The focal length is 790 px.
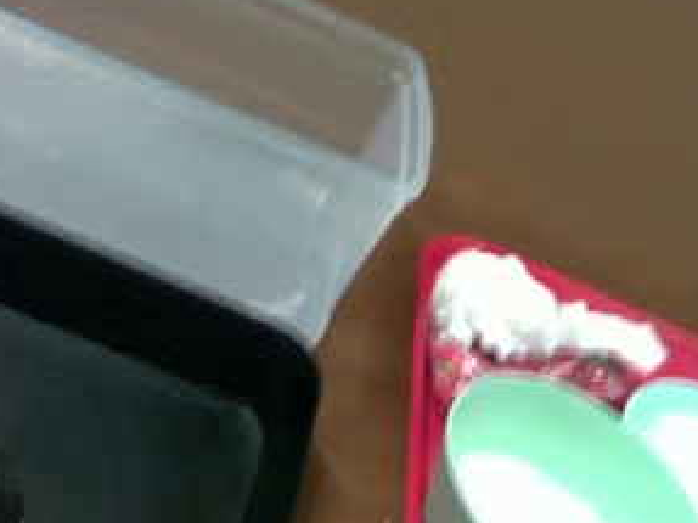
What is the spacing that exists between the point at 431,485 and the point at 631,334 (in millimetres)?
182

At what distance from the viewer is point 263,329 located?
0.320 meters

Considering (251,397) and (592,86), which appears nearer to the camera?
(251,397)

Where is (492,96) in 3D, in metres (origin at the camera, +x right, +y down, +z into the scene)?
(0.111, -0.127, 0.595)

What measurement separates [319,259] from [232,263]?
0.039 meters

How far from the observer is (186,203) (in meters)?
0.340

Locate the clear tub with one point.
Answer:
(52, 91)

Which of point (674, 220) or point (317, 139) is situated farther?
point (674, 220)

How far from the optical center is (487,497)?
1.119ft

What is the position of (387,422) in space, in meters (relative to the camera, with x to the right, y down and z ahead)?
(0.019, 0.074, 0.370)

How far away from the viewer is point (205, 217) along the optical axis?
34.4cm

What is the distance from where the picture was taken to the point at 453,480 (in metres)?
0.287

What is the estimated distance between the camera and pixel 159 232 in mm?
350

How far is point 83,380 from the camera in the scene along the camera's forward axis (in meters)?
0.315

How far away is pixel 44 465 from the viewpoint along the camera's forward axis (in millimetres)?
281

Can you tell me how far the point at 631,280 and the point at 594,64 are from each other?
0.560ft

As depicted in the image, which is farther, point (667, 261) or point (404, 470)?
point (667, 261)

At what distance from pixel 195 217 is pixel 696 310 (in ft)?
1.443
